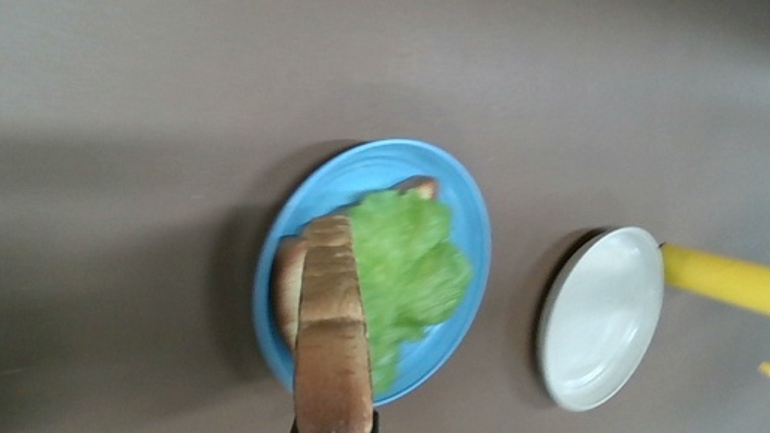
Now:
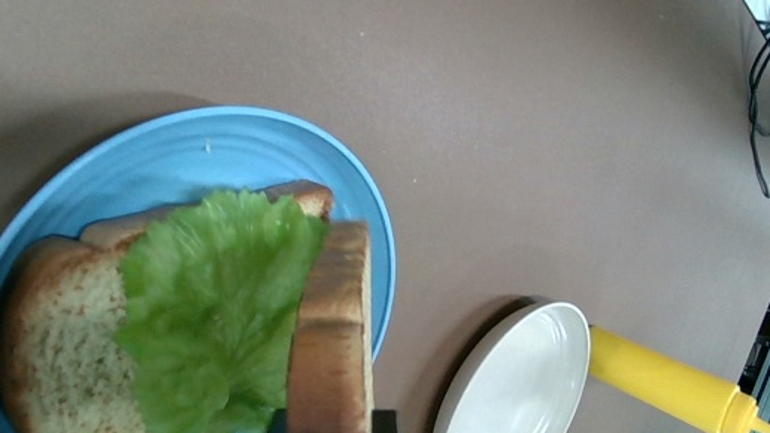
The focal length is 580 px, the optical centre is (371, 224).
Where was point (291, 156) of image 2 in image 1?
[408, 162]
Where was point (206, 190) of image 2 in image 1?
[363, 193]
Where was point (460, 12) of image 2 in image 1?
[504, 33]
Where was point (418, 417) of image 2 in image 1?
[524, 329]
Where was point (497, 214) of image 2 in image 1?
[560, 168]
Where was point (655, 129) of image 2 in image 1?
[693, 69]
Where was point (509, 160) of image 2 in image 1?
[562, 126]
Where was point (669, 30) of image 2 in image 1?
out of view
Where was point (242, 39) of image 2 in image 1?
[366, 96]
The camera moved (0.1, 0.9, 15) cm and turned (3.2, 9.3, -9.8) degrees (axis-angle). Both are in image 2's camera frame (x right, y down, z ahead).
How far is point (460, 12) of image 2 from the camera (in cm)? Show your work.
Match in image 1: (504, 33)
Lens distortion: small
Without the rotation = (504, 33) rotated by (-3.2, -9.3, 9.8) degrees = (433, 89)
Shift in y = 89 - 12 = 77 px
Pixels from centre = 89 - 224 = -135 px
Depth = (focal length * move down - pixels from centre * move ahead) / shift = (580 * 0.9 - (-135) * 15) / 77 = (522 - (-2025)) / 77 = 2547 / 77 = 33.1 cm
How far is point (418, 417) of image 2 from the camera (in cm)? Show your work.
Match in image 1: (524, 329)
Lens distortion: small
Without the rotation = (524, 329) rotated by (-3.2, -9.3, 9.8) degrees = (406, 376)
Shift in y = 376 - 417 = -41 px
Pixels from centre = 376 - 224 = 152 px
Depth = (focal length * move down - pixels from centre * move ahead) / shift = (580 * 0.9 - 152 * 15) / (-41) = (522 - 2280) / (-41) = -1758 / (-41) = 42.9 cm
